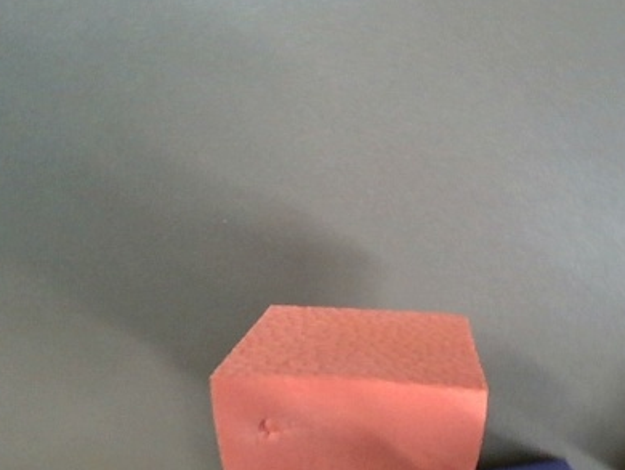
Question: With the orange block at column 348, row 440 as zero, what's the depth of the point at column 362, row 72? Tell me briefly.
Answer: Roughly 4.7 inches.

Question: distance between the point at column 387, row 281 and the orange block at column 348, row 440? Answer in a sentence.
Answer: My estimate is 5.3 inches.

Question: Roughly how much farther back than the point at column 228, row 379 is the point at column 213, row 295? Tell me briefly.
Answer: 5.5 inches.

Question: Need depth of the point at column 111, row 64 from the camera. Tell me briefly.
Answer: 10.2 inches or so.

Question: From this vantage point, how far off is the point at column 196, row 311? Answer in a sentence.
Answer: The camera is 10.6 inches from the point at column 196, row 311.

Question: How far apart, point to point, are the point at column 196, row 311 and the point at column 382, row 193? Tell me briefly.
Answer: 3.7 inches or so.

